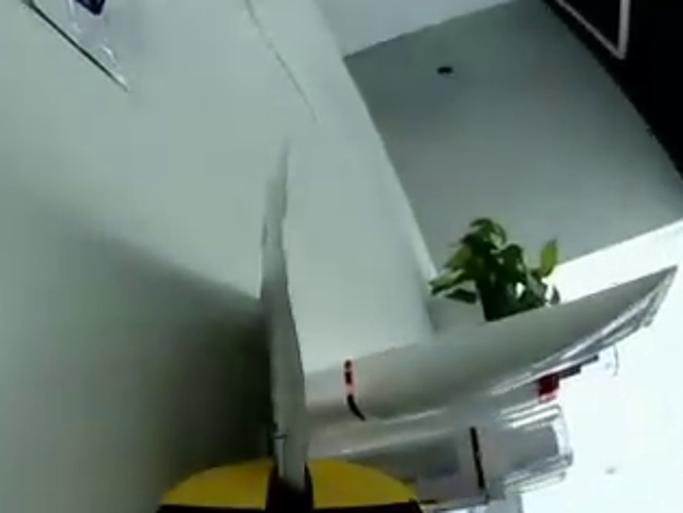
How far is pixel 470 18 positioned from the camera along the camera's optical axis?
138.17 inches

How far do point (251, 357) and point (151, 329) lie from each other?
64mm

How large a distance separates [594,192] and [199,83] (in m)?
2.95

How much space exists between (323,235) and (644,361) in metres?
2.55

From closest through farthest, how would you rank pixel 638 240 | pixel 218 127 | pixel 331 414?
pixel 331 414 → pixel 218 127 → pixel 638 240

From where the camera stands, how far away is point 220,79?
25.1 centimetres

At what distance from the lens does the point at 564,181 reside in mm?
2704

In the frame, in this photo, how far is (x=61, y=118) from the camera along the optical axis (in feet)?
0.38

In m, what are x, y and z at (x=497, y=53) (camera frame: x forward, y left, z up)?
(3.278, -1.287, 1.595)

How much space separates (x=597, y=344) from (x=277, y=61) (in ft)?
1.18

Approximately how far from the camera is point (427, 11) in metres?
2.73

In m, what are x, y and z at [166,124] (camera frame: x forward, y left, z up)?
(0.178, 0.073, 0.056)

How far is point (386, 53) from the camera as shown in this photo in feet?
11.85

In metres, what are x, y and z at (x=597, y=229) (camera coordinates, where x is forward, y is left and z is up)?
(2.517, -1.584, 0.157)

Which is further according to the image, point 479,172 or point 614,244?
point 479,172

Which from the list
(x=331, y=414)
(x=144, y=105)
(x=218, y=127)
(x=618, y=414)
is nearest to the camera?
(x=144, y=105)

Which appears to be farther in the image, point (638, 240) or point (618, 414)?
point (638, 240)

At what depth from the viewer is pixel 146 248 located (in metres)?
0.14

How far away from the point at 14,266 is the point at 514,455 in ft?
0.62

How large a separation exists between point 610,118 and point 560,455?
11.012ft

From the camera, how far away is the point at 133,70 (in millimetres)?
163

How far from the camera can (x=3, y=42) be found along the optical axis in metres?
0.10
